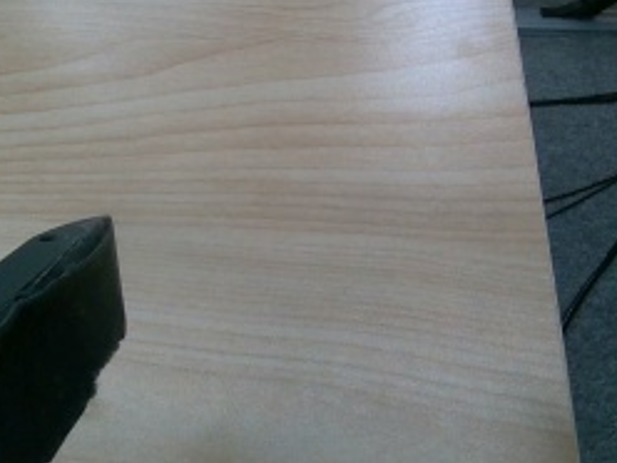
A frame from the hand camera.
[INFO] nearer the camera, the point at [138, 421] or the point at [155, 110]: point at [138, 421]
[INFO] less depth (the point at [105, 257] vs the point at [207, 431]): point at [105, 257]
[INFO] Euclidean distance the point at [419, 257] to the point at [105, 257] (cm): 7.9
[INFO] lens-to-point at [162, 36] distance (cm): 20.5
[INFO] distance from camera to the point at [565, 362] (cm): 11.8
[INFO] the point at [419, 257] depth value (cm): 13.7
[INFO] 3D dist the point at [565, 362] to the point at [162, 36] (cm): 17.5
[INFO] the point at [155, 110] / the point at [207, 431] distance (cm): 10.7
